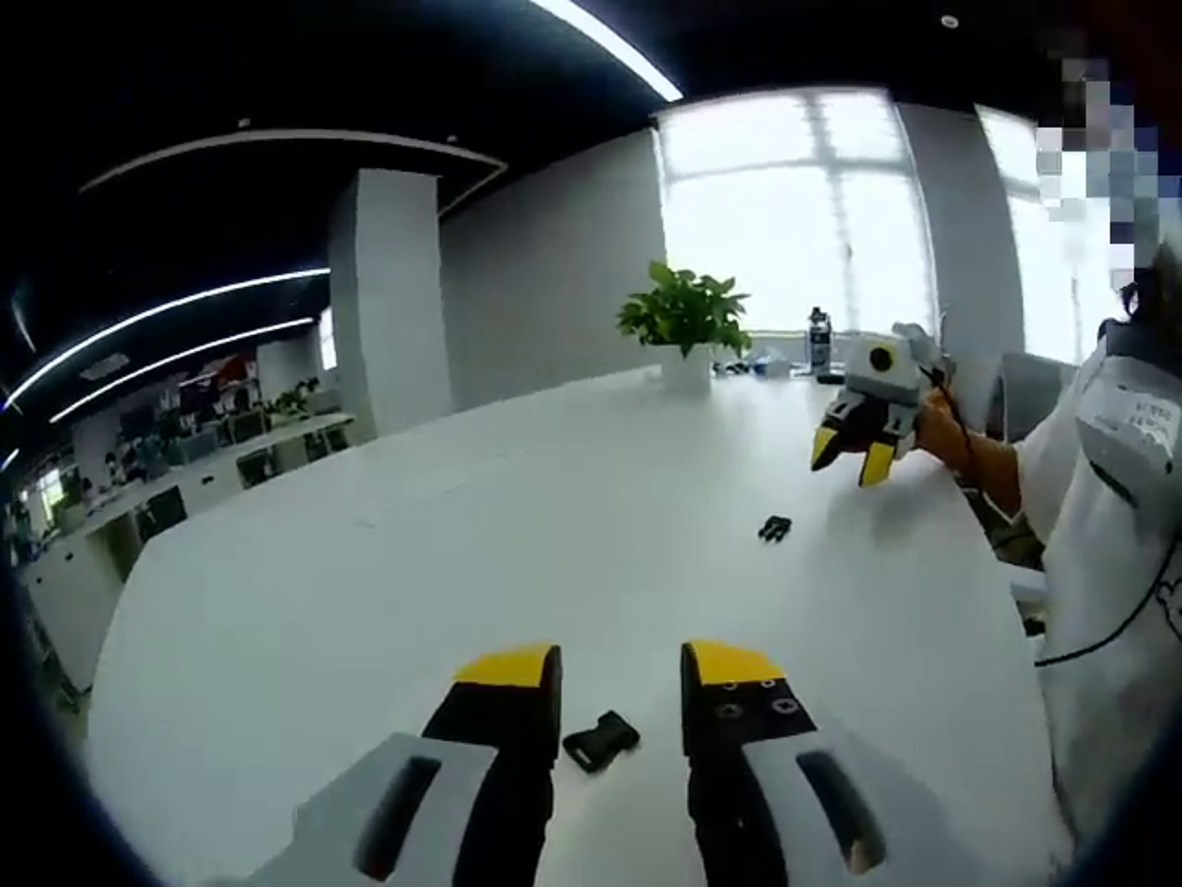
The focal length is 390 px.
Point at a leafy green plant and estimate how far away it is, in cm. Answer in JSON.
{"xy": [691, 309], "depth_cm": 98.1}
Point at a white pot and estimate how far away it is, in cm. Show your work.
Pixel: (684, 374)
Edge pixels: (662, 370), (710, 370)
Size in the image = 710 − 662 = 48 px
True size ≈ 13.2 cm
Distance = focal length × true size / size in the image = 390 × 13.2 / 48 = 107.2 cm
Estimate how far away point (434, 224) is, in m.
2.60
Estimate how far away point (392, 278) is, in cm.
242.6
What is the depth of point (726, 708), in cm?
7.2
